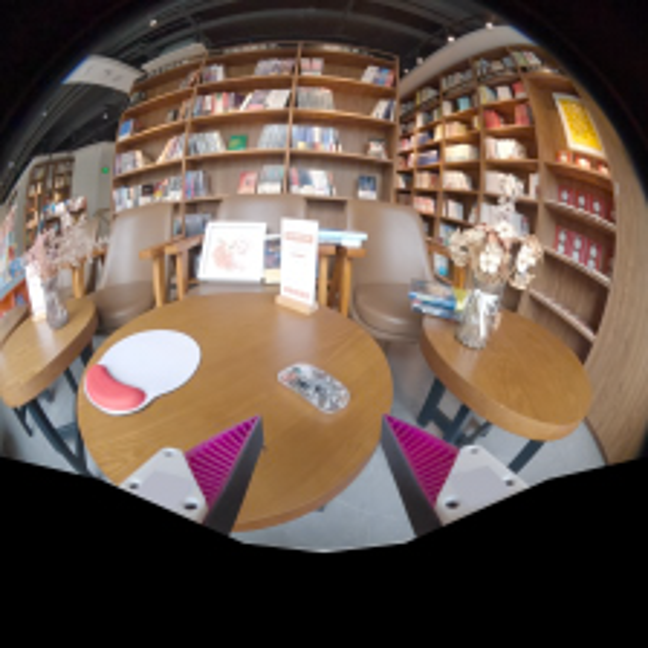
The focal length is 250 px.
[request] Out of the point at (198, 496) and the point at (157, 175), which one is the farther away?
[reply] The more distant is the point at (157, 175).
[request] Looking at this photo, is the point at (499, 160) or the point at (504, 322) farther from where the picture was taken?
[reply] The point at (499, 160) sits farther back.
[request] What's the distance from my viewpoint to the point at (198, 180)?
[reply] 1.69 metres, roughly.
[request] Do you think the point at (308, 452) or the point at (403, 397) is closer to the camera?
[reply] It looks like the point at (308, 452) is nearer.
